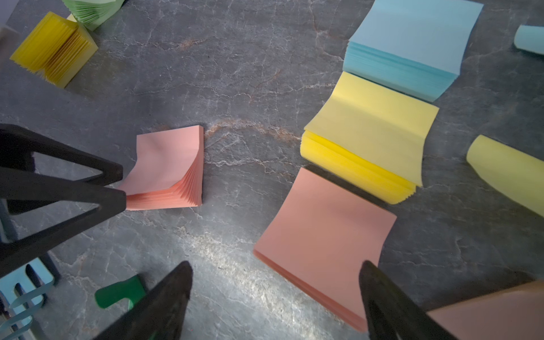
In the plane perpendicular to the gripper's axis, the tool must move to align with the salmon page at (495, 315) by 0.14 metres to the right and 0.05 metres down.
